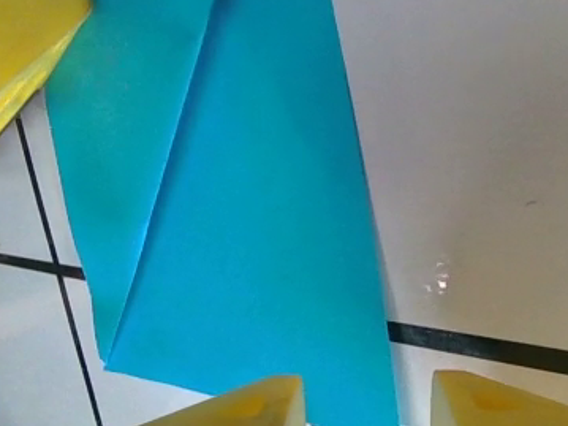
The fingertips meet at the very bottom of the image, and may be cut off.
Under 4 cm from my fingertips to the paper seen at 211,162? (yes/no)
=> No.
